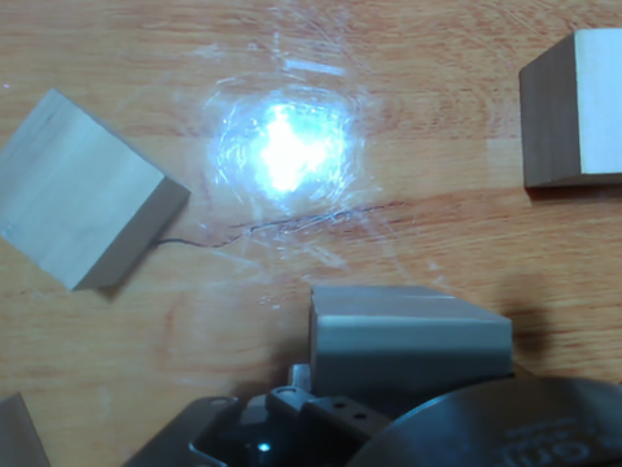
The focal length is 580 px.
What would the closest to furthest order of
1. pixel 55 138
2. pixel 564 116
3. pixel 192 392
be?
pixel 55 138 → pixel 564 116 → pixel 192 392

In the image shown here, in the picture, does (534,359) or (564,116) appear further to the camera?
(534,359)

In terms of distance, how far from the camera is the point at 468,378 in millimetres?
182

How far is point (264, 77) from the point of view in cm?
29.8

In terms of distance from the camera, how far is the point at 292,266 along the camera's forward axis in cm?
29.7

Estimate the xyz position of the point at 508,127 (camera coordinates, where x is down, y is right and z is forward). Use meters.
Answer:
(-0.054, 0.101, 0.303)

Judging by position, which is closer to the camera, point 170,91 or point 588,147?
point 588,147

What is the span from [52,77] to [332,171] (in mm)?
149

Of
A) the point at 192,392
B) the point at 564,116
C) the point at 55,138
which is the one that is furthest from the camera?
the point at 192,392

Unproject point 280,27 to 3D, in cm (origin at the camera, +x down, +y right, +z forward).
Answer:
(-10.5, -1.6, 29.9)

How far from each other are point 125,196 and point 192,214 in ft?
0.20

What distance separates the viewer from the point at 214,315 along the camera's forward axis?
0.29m

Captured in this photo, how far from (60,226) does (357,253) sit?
5.52 inches

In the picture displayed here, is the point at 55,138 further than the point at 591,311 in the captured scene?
No

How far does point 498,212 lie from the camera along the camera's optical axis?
30.2 centimetres

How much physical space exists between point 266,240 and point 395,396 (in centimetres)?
13.4

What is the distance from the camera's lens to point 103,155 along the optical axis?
0.776 feet

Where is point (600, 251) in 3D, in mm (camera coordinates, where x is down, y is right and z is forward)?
(9, 148, 304)

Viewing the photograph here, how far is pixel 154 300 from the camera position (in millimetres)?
294

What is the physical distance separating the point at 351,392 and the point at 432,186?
0.15 metres

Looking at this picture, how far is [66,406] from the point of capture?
0.956 feet

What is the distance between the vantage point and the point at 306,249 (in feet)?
0.98

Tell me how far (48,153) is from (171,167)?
0.07 m
